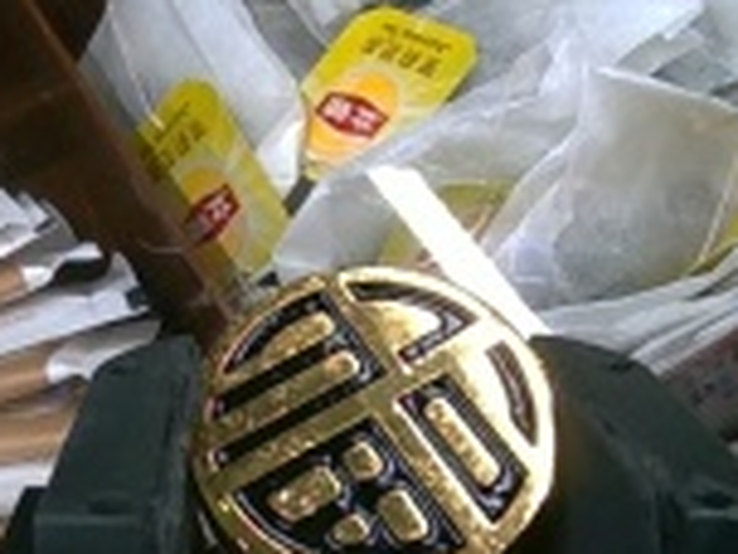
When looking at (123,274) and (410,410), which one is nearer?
(410,410)

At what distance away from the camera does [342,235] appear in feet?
0.477

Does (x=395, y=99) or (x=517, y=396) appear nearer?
(x=517, y=396)

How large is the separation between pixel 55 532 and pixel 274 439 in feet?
0.073

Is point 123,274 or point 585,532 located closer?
point 585,532

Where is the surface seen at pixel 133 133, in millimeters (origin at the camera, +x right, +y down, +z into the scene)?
(-39, -24, 175)

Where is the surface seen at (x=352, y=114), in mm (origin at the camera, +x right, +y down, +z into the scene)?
(-3, -25, 166)

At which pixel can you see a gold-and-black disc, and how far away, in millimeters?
(371, 434), 84 millimeters

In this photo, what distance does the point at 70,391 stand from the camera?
14.4 centimetres

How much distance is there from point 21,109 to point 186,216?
4.8 centimetres

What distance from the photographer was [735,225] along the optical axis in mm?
150

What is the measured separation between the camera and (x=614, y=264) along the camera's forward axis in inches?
5.86

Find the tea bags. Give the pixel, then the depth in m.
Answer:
(599, 128), 0.152 m

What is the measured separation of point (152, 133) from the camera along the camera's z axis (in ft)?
0.561

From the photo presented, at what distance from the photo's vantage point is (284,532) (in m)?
0.079

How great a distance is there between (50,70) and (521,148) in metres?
0.080

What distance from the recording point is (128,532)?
67mm

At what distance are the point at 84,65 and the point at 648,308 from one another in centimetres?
11.0

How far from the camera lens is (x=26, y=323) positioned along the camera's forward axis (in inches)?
5.94
